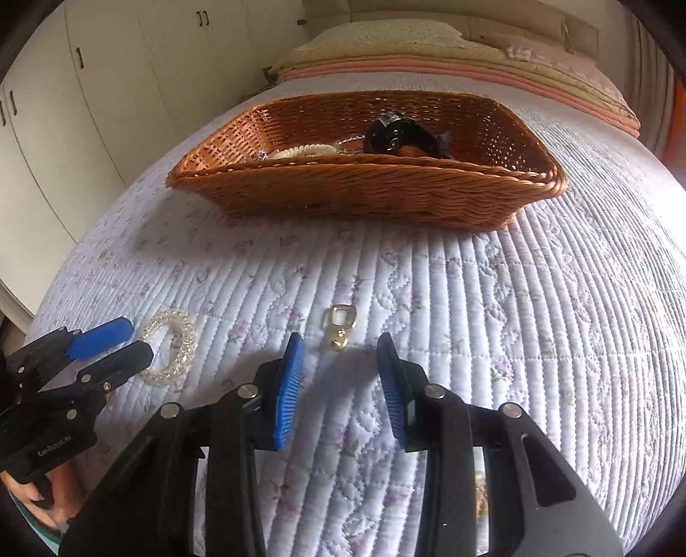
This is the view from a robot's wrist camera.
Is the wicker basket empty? No, there are several items in the basket.
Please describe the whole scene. A pale quilted cover with a faint floral pattern is spread over a bed, with folded bedding and pillows at the far end and white cabinets along the left. A brown wicker basket holding a few items sits on the cover, and a small gold-coloured piece and a pale beaded ring lie in front of it. Black gripper jaws with blue pads reach in from the bottom, and another similar gripper is at the left.
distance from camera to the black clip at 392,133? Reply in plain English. It's 17.4 centimetres away.
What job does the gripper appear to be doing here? Picking up small accessories
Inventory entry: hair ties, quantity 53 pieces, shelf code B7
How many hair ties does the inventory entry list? The entry lists 53 pieces.
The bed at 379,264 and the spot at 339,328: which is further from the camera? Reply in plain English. The bed.
